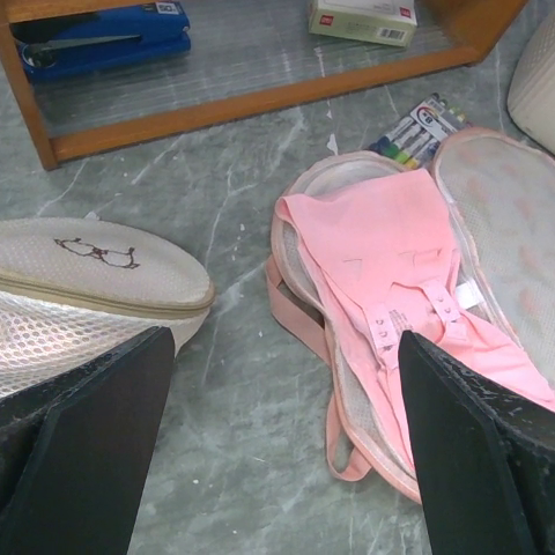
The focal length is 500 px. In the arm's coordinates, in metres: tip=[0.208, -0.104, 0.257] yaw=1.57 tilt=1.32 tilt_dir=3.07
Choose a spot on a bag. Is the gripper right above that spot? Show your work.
Bag: at (43, 288)
Where the gripper would land: (212, 435)
Error right in the image ≈ -0.102 m
Error up in the image ≈ 0.052 m
Image right, in the arm's axes = (cos(yaw), sin(yaw)) = (cos(1.57), sin(1.57)) = (0.001, 1.000)
Image up, in the arm's axes = (-sin(yaw), cos(yaw)) = (-1.000, 0.001)
Move = error right × image right + error up × image up = -0.102 × (0.001, 1.000) + 0.052 × (-1.000, 0.001) = (-0.052, -0.102) m
Target = tip + move = (0.208, -0.104) + (-0.052, -0.102) = (0.156, -0.206) m
Length of the move = √((-0.052)² + (-0.102)²) = 0.114 m
Lined up (within 0.02 m)? 0.114 ≥ 0.02, so no
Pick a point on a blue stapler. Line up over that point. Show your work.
Blue stapler: at (71, 45)
Where the gripper would land: (212, 435)
Error right in the image ≈ -0.153 m
Error up in the image ≈ 0.312 m
Image right, in the arm's axes = (cos(yaw), sin(yaw)) = (cos(1.57), sin(1.57)) = (0.001, 1.000)
Image up, in the arm's axes = (-sin(yaw), cos(yaw)) = (-1.000, 0.001)
Move = error right × image right + error up × image up = -0.153 × (0.001, 1.000) + 0.312 × (-1.000, 0.001) = (-0.312, -0.153) m
Target = tip + move = (0.208, -0.104) + (-0.312, -0.153) = (-0.104, -0.257) m
Length of the move = √((-0.312)² + (-0.153)²) = 0.347 m
Lined up to begin with (within 0.02 m)? 0.347 ≥ 0.02, so no
